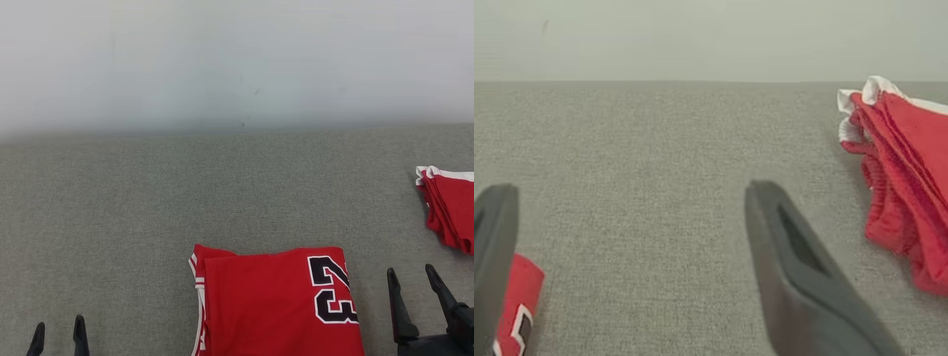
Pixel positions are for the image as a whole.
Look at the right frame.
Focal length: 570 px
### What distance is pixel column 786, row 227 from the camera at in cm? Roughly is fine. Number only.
10

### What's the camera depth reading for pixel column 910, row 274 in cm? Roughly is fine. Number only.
27

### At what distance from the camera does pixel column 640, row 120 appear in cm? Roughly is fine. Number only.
39

